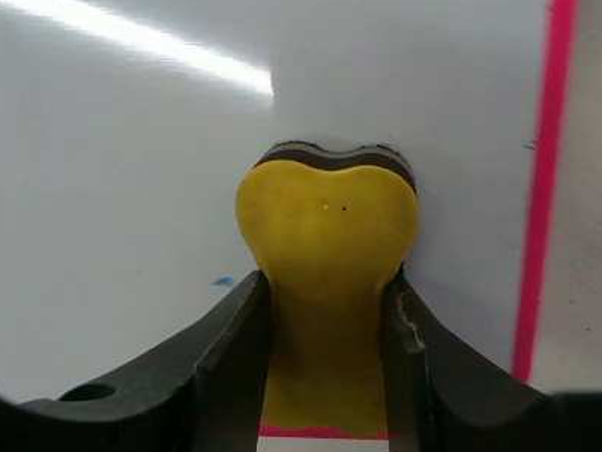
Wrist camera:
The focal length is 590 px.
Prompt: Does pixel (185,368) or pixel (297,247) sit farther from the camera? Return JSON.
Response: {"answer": "pixel (297,247)"}

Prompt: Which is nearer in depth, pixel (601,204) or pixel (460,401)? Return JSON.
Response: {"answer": "pixel (460,401)"}

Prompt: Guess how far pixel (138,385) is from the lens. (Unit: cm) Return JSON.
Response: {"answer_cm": 8.2}

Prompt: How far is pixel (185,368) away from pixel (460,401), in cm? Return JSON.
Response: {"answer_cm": 4.0}

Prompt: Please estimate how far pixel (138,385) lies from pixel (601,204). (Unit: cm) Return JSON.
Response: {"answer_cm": 17.3}

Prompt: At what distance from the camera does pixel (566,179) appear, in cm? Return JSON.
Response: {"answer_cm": 20.1}

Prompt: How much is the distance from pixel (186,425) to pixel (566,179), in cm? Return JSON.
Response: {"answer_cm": 17.0}

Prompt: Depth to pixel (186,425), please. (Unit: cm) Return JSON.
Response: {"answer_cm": 7.9}

